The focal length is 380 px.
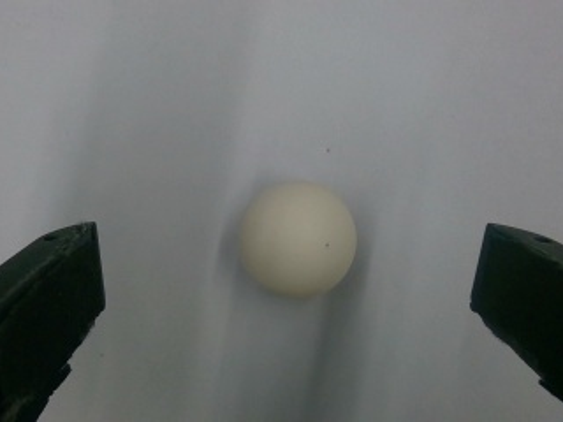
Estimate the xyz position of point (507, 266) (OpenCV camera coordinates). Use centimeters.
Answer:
(4.6, 1.1, 8.2)

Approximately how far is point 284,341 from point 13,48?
7.30 inches

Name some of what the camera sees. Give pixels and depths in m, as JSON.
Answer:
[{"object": "small cream ball", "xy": [299, 240], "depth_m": 0.117}]

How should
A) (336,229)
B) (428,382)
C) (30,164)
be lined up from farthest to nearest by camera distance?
(30,164) → (428,382) → (336,229)

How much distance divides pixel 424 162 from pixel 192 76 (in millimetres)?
103

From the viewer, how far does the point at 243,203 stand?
0.520 ft

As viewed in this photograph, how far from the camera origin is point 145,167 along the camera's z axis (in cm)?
16.3

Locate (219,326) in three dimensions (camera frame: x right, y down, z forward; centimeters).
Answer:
(-2.6, 4.8, 15.6)

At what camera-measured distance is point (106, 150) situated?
0.544 feet

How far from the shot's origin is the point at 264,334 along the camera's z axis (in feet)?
0.507

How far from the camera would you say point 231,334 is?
0.156m

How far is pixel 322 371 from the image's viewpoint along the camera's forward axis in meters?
0.151

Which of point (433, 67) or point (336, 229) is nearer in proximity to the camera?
point (336, 229)

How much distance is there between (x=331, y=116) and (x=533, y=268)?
9.9 centimetres

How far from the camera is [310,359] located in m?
0.152

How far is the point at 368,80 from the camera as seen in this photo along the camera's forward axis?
15.7 cm

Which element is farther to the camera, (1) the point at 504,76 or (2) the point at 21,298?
(1) the point at 504,76

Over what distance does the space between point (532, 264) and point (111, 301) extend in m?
0.152
